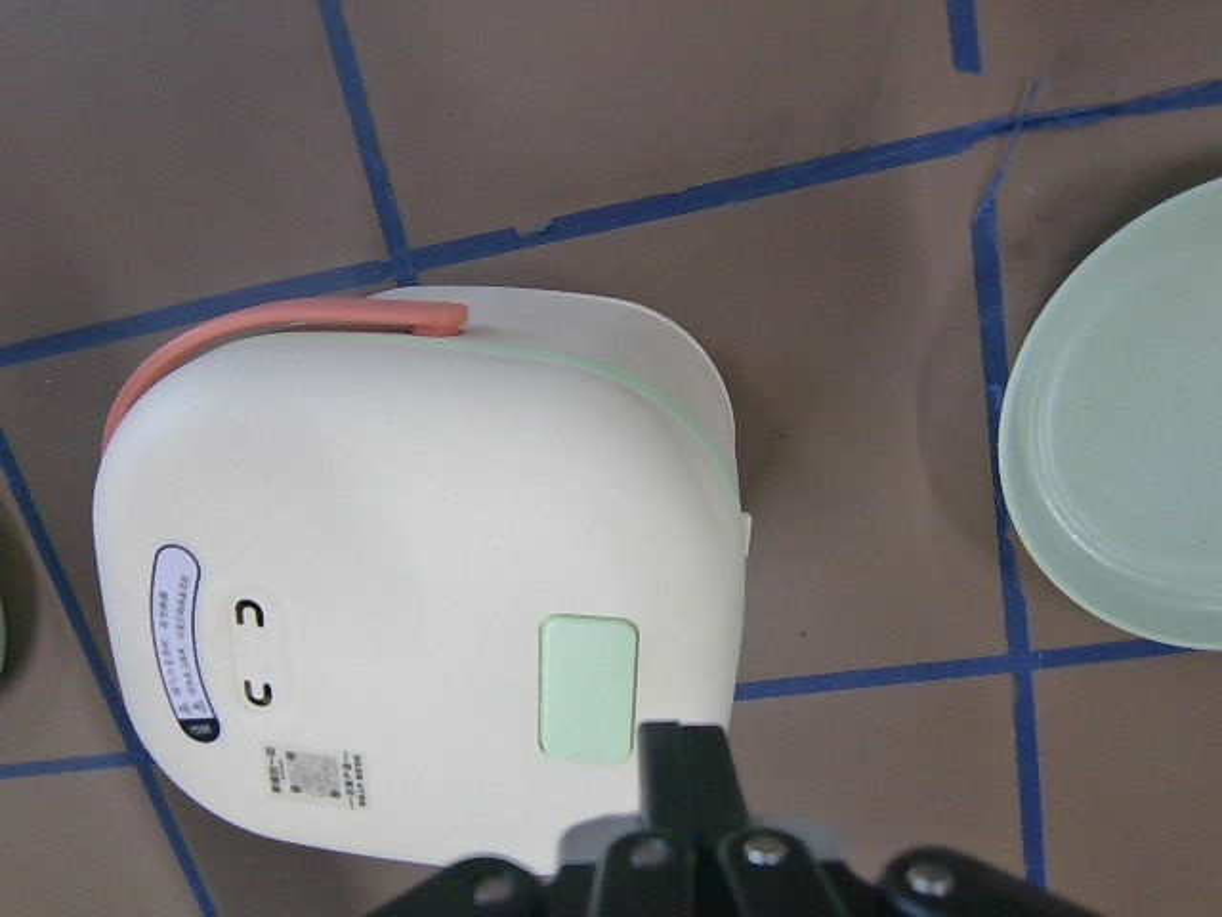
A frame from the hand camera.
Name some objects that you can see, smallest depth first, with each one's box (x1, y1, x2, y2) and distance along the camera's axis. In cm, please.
- white plastic lunch box: [94, 288, 748, 871], 22.8 cm
- light green plate: [999, 180, 1222, 650], 36.5 cm

